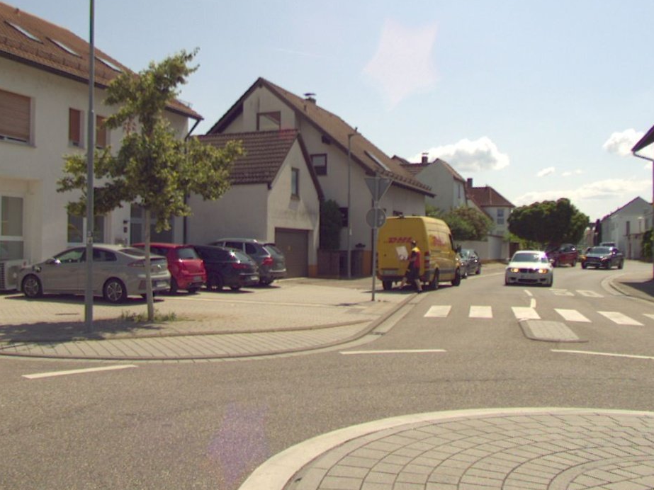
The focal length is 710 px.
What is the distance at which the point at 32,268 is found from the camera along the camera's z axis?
18.2 metres

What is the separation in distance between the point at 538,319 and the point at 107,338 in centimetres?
908

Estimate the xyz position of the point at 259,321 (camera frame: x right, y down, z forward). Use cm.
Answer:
(-135, 147, 1393)

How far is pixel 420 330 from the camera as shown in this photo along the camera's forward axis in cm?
1404

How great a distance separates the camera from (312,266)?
32.5 meters

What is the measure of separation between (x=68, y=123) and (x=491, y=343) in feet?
52.1

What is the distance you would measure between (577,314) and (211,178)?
30.2 ft

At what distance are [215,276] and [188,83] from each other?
9395mm

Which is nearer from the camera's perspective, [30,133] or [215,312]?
[215,312]

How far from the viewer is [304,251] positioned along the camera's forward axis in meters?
32.2

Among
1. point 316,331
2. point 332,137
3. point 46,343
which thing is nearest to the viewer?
point 46,343

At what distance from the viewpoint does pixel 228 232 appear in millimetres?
28046

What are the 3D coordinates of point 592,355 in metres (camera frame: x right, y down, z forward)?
(3.62, 1.48, 10.40)

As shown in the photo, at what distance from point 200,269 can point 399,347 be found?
10.9 meters

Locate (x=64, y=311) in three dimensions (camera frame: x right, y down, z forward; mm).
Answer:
(-6101, 1500, 15829)

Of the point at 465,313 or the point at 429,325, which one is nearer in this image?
the point at 429,325

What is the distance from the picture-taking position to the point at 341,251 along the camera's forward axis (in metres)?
36.5

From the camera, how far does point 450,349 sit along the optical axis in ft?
35.4

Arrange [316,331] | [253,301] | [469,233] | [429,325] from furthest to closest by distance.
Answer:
[469,233] → [253,301] → [429,325] → [316,331]

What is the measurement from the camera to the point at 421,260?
24.8 meters

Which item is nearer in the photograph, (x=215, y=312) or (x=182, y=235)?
(x=215, y=312)

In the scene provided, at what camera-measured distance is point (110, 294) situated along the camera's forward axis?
17.5 m

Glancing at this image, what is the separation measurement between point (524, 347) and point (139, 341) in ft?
19.6
